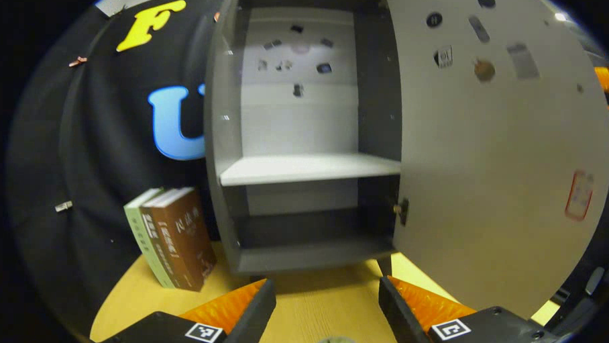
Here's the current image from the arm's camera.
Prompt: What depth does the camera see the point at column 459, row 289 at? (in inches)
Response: About 8.6 in.

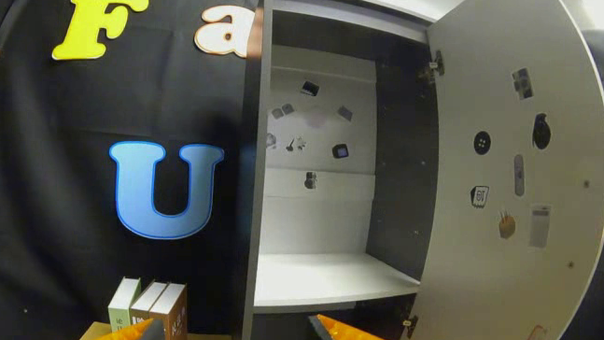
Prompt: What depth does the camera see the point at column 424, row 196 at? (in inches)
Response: About 24.8 in.

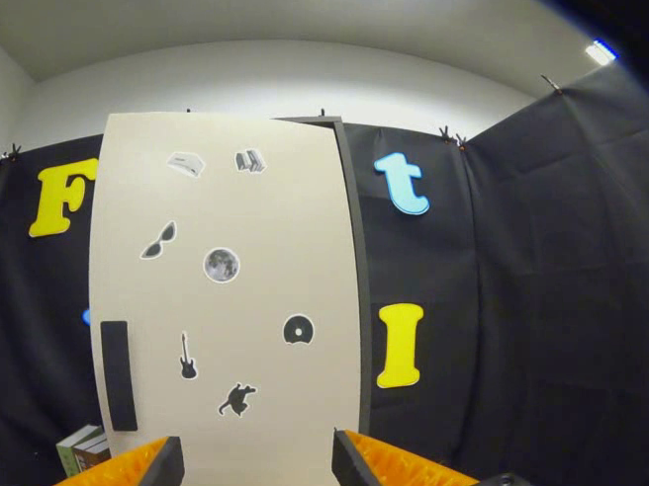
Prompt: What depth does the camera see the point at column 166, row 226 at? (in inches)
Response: About 6.5 in.

